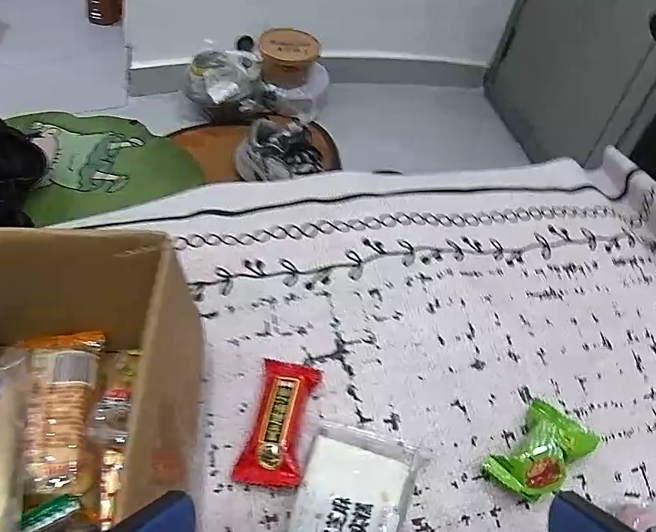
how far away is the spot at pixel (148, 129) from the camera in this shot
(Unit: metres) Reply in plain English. The camera sees the spot at pixel (148, 129) at a depth of 1.139 m.
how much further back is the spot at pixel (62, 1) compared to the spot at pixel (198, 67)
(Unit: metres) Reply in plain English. Along the viewing axis, the spot at pixel (62, 1) lies beyond the spot at pixel (198, 67) by 0.460 m.
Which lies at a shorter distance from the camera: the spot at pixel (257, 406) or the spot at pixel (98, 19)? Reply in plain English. Of the two, the spot at pixel (257, 406) and the spot at pixel (98, 19), the one nearest the camera is the spot at pixel (257, 406).
